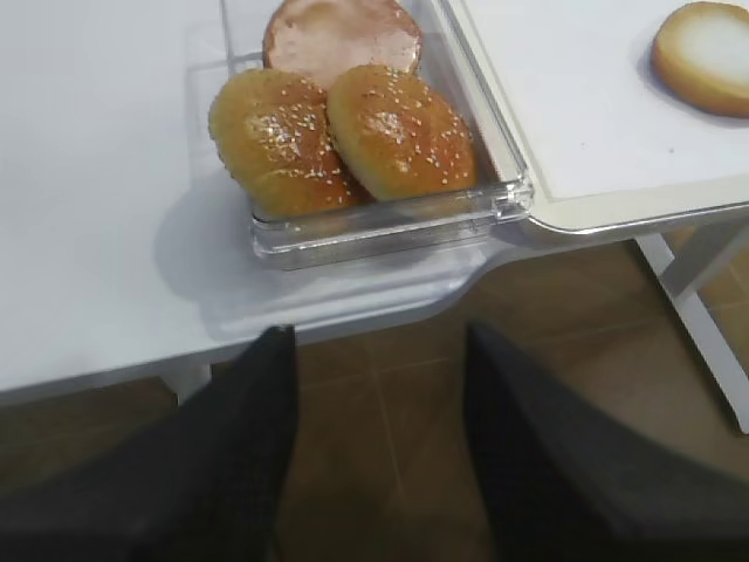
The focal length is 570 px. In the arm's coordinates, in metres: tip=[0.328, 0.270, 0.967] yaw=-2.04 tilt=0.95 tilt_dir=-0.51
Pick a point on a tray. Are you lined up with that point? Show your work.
Tray: pixel (352, 233)
Where the gripper would land, going straight down: (358, 505)
Gap right in the image ≈ -0.005 m
Gap up in the image ≈ 0.106 m
Image right, in the arm's axes = (cos(yaw), sin(yaw)) = (cos(-2.04), sin(-2.04)) = (-0.452, -0.892)
Image up, in the arm's axes = (-sin(yaw), cos(yaw)) = (0.892, -0.452)
Move = gap right × image right + gap up × image up = -0.005 × (-0.452, -0.892) + 0.106 × (0.892, -0.452) = (0.097, -0.043) m
Goal = tip + move = (0.328, 0.270) + (0.097, -0.043) = (0.425, 0.227) m
Distance to move = √(0.097² + (-0.043)²) = 0.106 m
Lined up (within 0.02 m)? 0.106 ≥ 0.02, so no
